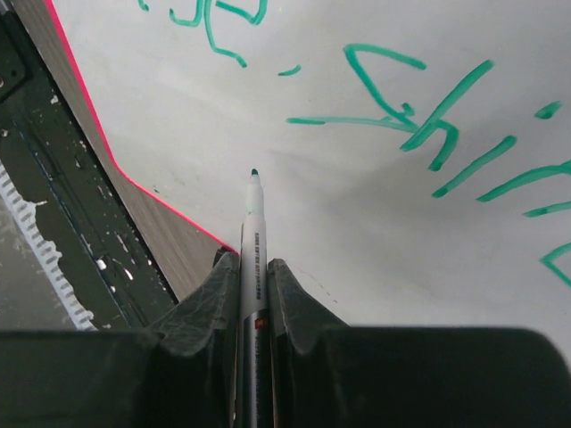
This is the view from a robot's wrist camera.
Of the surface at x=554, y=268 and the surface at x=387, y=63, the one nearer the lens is the surface at x=387, y=63.
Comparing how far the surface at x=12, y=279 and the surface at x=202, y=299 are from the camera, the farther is the surface at x=12, y=279.
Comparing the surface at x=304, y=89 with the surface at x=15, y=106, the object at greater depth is the surface at x=15, y=106.
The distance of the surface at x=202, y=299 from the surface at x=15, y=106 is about 42.3cm.
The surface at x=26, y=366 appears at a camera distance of 3.1cm.
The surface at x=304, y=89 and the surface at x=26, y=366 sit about 14.3cm from each other.
